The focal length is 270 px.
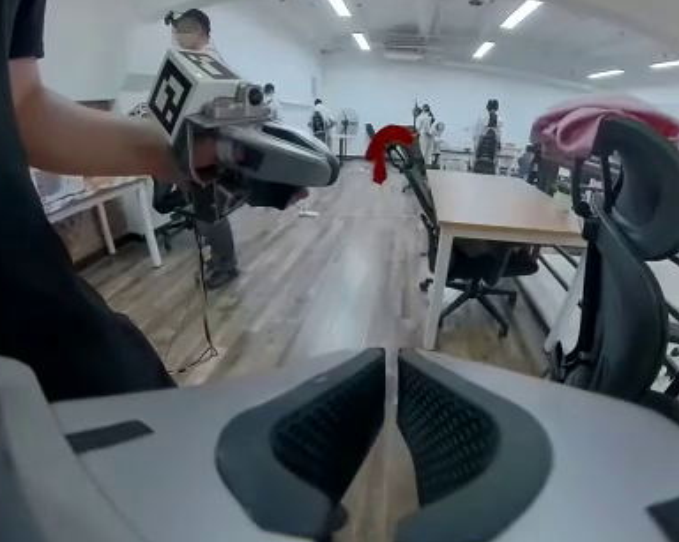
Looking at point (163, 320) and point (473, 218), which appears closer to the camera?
point (473, 218)

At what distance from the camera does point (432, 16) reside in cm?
349.6

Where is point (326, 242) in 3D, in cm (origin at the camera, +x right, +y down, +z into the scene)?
(-13.3, -27.1, 262.2)

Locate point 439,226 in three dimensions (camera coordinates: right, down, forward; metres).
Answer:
(0.424, -0.182, 1.074)

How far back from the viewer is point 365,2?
3294 mm

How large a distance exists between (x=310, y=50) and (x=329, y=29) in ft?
2.136

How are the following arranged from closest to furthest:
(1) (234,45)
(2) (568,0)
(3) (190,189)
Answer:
(3) (190,189) < (2) (568,0) < (1) (234,45)

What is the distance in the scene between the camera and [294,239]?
269.3 centimetres

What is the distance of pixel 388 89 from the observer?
4.727 m

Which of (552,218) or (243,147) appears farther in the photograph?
(552,218)

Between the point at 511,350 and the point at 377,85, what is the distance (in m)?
5.563

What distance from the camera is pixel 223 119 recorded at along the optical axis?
21.1 centimetres

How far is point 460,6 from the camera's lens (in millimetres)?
2930

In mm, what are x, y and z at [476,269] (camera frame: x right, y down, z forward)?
(744, 10, 1348)

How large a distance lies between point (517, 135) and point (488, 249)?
16.894 feet

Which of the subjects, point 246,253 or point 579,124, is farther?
point 246,253

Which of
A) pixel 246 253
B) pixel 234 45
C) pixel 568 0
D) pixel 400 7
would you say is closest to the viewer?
pixel 568 0

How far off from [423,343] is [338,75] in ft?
18.774

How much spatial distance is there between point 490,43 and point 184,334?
6.362 metres

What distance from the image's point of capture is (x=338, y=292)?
1965 millimetres

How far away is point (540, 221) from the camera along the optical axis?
983 millimetres

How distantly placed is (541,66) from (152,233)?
7.155 m

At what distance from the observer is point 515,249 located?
3.962 feet
